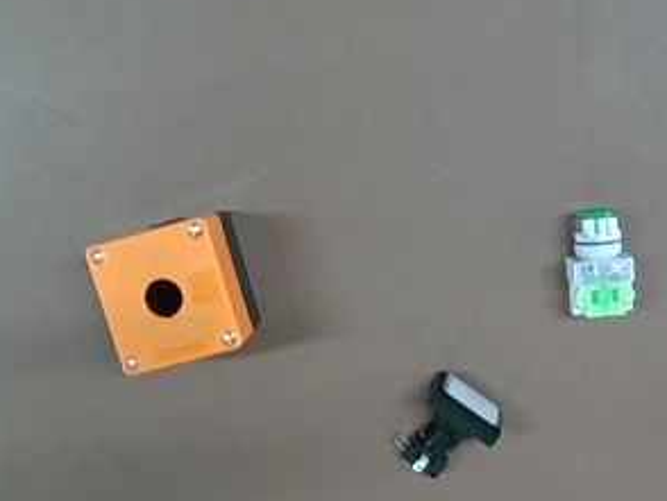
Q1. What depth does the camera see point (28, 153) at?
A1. It's roughly 22.4 in from the lens.

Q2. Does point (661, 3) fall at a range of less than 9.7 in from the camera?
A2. No.

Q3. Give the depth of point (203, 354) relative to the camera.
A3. 20.0 in from the camera.

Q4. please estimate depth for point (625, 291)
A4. Estimated at 20.3 in.

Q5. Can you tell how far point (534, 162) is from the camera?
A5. Maybe 21.2 in.

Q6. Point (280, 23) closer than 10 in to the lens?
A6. No.

